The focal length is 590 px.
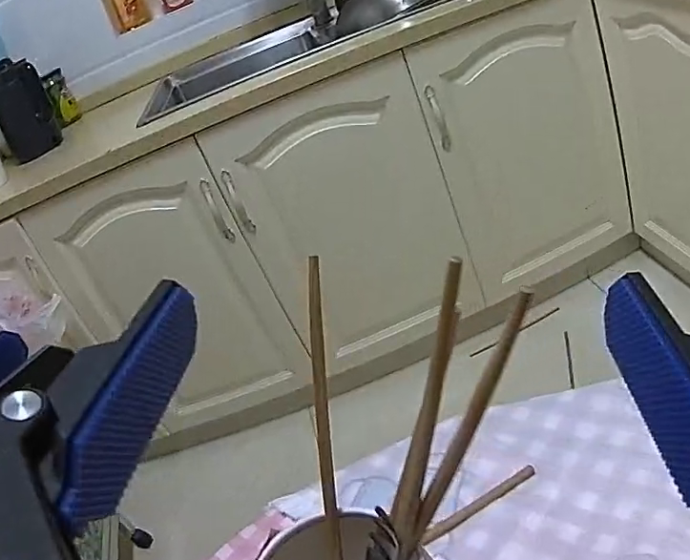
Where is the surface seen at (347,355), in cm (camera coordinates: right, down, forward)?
(0.5, 18.0, 139.5)

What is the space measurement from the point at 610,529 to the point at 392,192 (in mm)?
961

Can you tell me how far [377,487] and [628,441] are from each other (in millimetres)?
165

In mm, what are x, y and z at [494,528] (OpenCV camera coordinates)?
(84, 156, 330)

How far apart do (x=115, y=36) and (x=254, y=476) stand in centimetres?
119.5

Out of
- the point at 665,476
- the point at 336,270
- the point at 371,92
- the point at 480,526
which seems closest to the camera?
the point at 665,476

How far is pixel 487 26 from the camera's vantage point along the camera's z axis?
1045mm

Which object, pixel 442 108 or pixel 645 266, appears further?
pixel 645 266

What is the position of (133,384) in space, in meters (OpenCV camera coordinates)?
(-0.036, 0.019, 0.095)

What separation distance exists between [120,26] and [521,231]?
1188mm

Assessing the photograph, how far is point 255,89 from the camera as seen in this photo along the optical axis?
103.3 cm

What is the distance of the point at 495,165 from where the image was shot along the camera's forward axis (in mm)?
1209

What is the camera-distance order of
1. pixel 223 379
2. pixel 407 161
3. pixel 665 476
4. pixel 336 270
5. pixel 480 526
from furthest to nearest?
pixel 223 379 → pixel 336 270 → pixel 407 161 → pixel 480 526 → pixel 665 476

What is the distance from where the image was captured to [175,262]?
3.911 feet

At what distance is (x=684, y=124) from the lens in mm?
957

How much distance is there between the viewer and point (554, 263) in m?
1.38

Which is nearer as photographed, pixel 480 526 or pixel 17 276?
pixel 480 526

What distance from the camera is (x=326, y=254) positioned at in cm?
124.2

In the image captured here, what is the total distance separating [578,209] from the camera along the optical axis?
4.337 feet

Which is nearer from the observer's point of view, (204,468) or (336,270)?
(336,270)

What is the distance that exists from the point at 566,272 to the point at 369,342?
0.51 m

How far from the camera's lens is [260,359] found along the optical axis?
1.36 metres

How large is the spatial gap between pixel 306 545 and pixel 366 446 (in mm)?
1081
